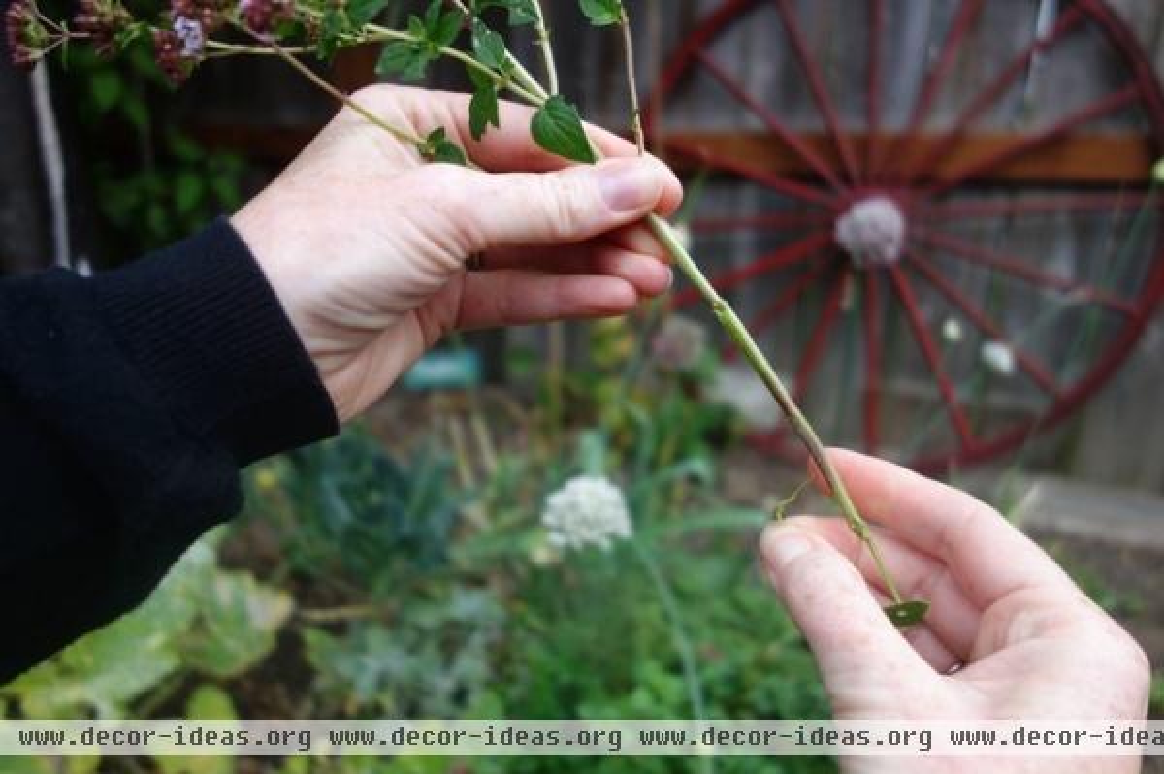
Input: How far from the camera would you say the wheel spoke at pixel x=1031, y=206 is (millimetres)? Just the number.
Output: 2440
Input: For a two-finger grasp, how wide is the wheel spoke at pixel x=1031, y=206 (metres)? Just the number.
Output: 0.026
